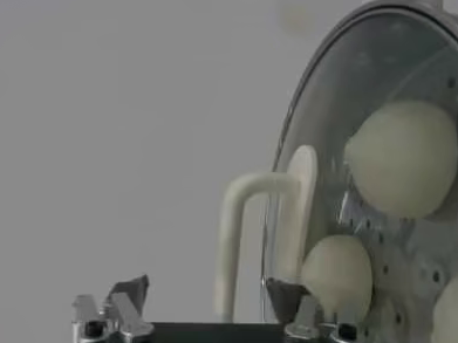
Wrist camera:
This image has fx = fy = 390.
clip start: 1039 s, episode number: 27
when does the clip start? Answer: the clip starts at 1039 s.
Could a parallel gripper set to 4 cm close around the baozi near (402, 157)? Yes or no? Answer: No
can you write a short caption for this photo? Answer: a robot gripper reaches toward a round steamer with pale buns in it.
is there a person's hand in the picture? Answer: no, there's no hand in view.
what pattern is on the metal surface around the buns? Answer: small dark round holes
